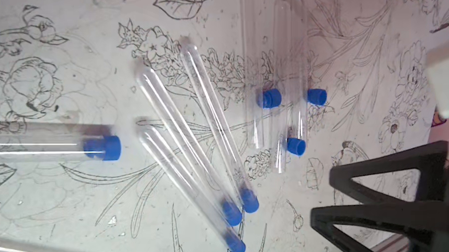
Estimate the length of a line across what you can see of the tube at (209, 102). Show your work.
True span ≈ 16.3 cm
Endpoints: (183, 38), (254, 211)
Span in pixels = sqrt((254 - 183)^2 + (211 - 38)^2) = 187 px
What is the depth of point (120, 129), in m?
0.227
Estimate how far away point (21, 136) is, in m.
0.189
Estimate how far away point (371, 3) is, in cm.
40.1
